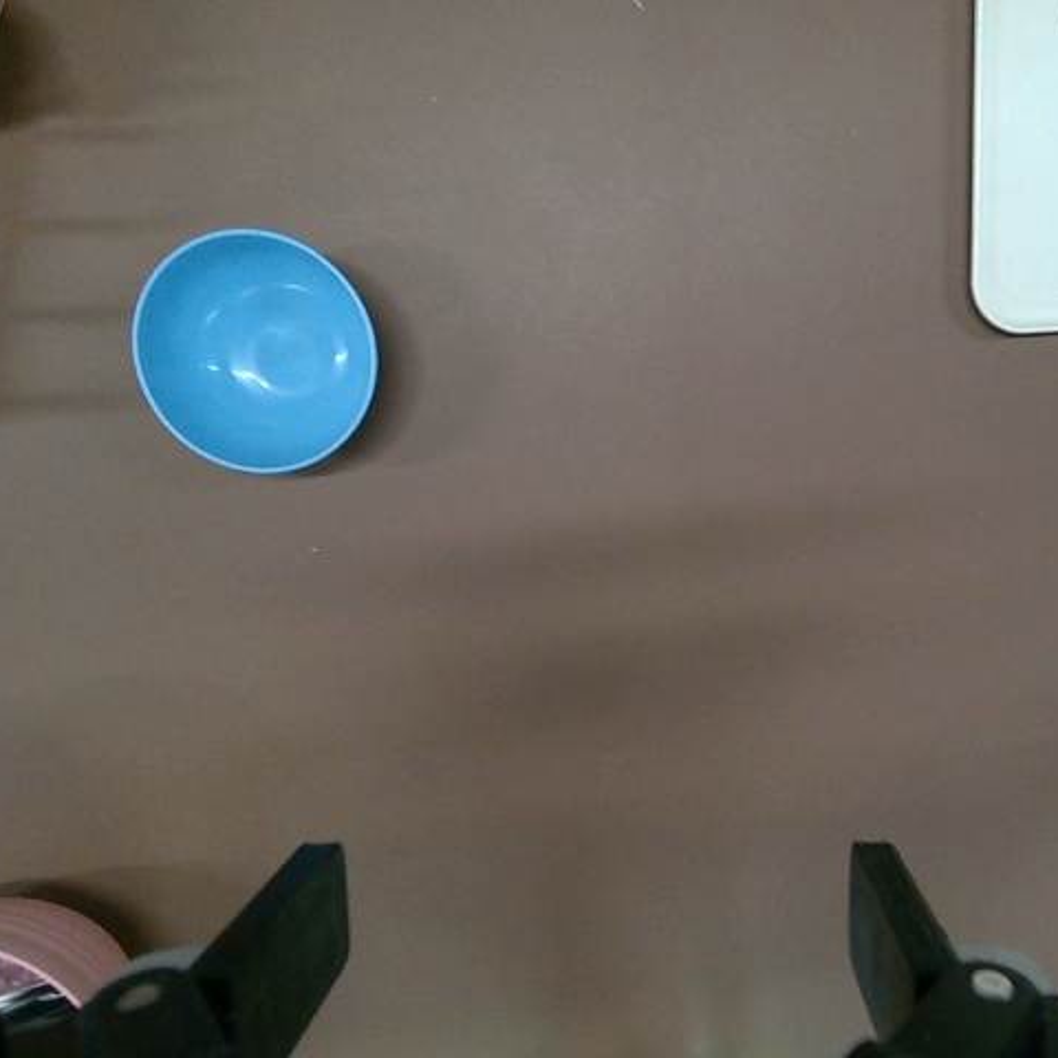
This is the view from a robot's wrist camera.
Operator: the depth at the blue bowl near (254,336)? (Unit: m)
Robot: The depth is 0.516 m.
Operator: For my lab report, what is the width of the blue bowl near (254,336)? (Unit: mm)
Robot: That'd be about 131 mm.
